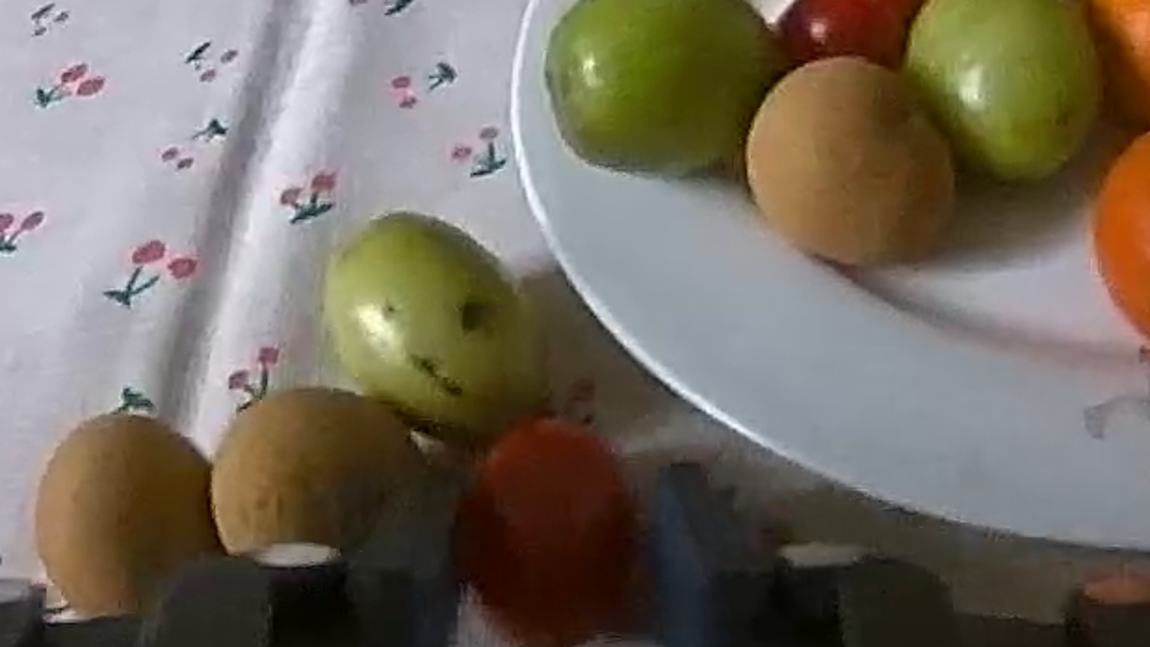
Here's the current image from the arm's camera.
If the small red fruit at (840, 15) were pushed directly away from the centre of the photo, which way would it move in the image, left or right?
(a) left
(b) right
b
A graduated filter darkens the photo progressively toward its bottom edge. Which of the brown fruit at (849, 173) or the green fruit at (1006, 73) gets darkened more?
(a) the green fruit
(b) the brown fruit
b
